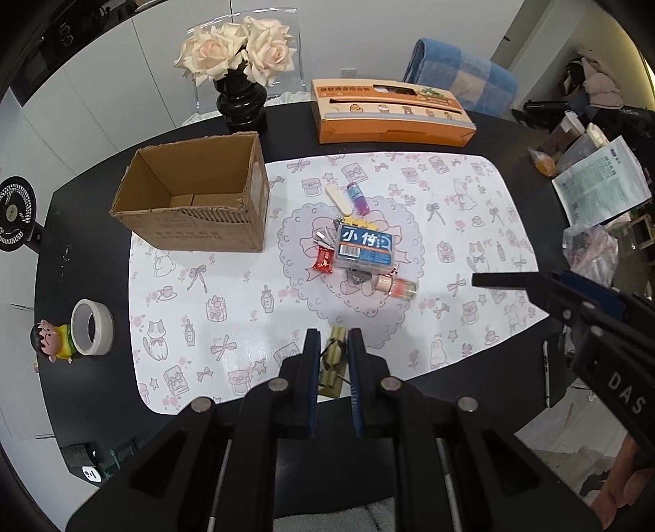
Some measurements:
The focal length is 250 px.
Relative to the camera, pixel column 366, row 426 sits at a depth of 6.6 centimeters.
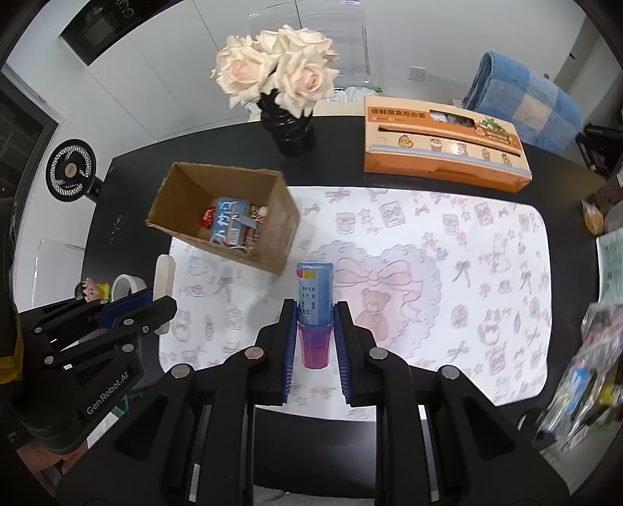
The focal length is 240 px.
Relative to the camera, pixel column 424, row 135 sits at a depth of 33.9 centimeters.
